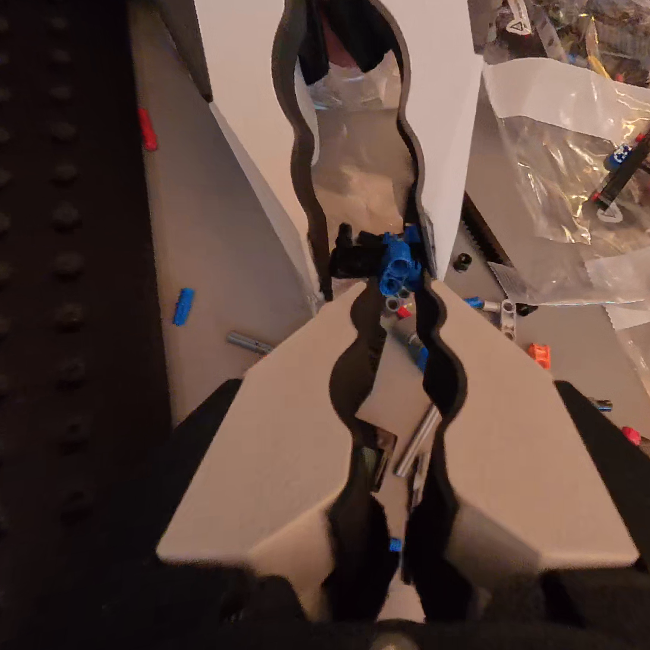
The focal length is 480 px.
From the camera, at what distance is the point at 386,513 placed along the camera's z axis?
0.187m

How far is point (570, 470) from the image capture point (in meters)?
0.069

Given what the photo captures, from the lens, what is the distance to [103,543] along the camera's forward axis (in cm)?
7.0

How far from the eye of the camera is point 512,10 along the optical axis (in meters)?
0.267

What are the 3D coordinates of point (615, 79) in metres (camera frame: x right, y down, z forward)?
(0.180, -0.148, 0.267)

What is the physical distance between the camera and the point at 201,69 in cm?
13.9

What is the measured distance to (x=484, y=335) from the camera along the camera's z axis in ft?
0.338

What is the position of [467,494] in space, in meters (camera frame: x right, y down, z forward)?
(0.022, 0.026, 0.069)

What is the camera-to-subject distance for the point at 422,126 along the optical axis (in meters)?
0.132

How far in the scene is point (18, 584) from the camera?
6.11 inches

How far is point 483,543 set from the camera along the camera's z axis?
0.065 m
